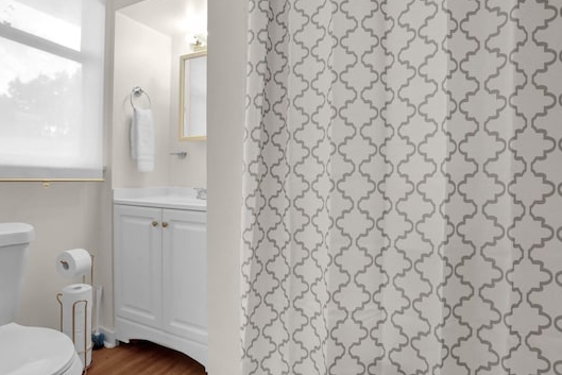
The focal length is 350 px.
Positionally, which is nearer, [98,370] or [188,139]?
[98,370]

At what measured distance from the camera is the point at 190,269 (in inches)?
69.6

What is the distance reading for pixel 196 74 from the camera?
2.33 metres

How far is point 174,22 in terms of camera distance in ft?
7.29

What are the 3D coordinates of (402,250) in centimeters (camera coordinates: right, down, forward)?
(29, 15, 89)

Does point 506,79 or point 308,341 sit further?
point 308,341

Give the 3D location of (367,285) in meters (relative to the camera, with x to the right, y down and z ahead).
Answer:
(0.22, 0.25, 0.92)

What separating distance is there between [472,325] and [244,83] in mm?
919

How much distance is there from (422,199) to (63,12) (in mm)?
2021

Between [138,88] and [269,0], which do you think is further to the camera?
[138,88]

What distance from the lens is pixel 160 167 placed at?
7.94ft

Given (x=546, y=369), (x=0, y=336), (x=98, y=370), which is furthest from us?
(x=98, y=370)

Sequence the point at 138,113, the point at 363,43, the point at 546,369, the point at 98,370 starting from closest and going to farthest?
the point at 546,369 → the point at 363,43 → the point at 98,370 → the point at 138,113

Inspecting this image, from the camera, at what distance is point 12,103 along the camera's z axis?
1.60 meters

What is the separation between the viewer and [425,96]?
86 centimetres

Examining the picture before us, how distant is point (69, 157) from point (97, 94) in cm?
42

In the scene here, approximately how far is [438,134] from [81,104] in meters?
1.88

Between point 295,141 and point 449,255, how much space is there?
484mm

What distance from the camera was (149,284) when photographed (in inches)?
75.2

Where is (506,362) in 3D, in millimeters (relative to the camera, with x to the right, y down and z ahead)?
(465, 363, 774)

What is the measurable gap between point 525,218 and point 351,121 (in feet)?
1.39

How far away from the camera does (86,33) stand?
193cm

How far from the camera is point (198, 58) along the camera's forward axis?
2.31 metres
